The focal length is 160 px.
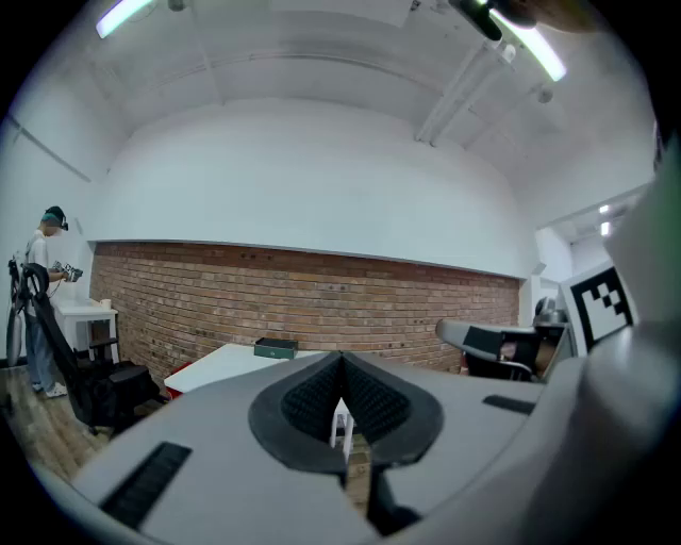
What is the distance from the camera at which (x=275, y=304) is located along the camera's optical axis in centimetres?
104.7

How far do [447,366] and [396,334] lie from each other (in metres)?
0.689

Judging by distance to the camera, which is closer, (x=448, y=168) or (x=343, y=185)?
(x=343, y=185)

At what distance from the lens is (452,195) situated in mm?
1302

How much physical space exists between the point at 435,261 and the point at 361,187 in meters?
0.807

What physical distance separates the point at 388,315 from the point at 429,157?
5.365 feet

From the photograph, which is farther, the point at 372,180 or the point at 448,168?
the point at 448,168

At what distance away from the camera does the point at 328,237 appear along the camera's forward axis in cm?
102.7

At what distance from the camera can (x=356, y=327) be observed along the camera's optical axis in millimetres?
1120

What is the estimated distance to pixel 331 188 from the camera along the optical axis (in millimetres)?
1079

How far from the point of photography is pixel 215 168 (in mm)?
952

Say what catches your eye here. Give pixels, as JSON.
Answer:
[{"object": "person", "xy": [39, 253]}]

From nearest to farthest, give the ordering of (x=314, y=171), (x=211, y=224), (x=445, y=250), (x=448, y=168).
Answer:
(x=211, y=224) → (x=314, y=171) → (x=445, y=250) → (x=448, y=168)

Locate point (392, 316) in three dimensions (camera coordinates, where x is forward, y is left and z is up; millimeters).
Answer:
(1175, -400, -335)

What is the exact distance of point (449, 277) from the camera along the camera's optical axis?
1323 mm

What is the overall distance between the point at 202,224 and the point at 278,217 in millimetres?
557

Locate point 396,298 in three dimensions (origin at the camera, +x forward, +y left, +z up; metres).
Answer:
(1.201, -0.438, -0.200)

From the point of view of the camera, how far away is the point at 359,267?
1182 mm
